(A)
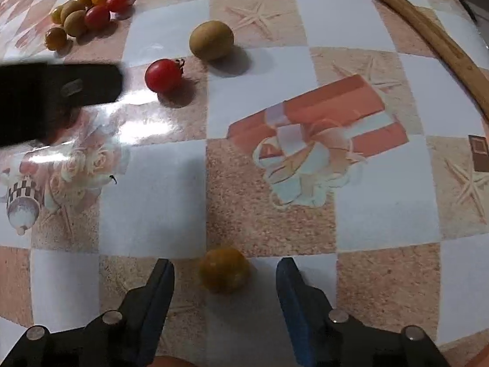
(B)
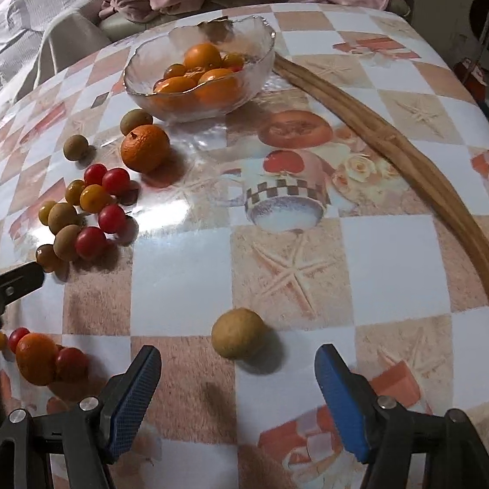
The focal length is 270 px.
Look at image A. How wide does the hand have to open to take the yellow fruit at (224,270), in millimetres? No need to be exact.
24 millimetres
